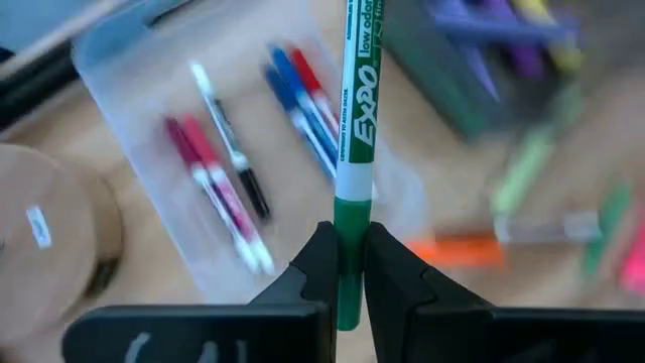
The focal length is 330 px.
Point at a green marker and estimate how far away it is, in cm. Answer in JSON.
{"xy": [364, 30], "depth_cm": 8.0}
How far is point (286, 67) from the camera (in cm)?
25.7
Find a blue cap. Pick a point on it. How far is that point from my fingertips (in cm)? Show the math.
Where the fingertips would meet: at (355, 242), depth ≈ 11.0 cm
Blue cap: at (285, 95), depth ≈ 25.6 cm
Ahead = object depth − fingertip depth = 25.6 − 11.0 = 14.6 cm
Right of the fingertips ≈ -4.1 cm
Down from the fingertips ≈ -8.9 cm
Straight-line distance = √(ahead² + right² + down²) = √(14.6² + (-4.1)² + (-8.9)²) = 17.6 cm
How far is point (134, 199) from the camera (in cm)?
25.6
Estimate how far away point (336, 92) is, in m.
0.26
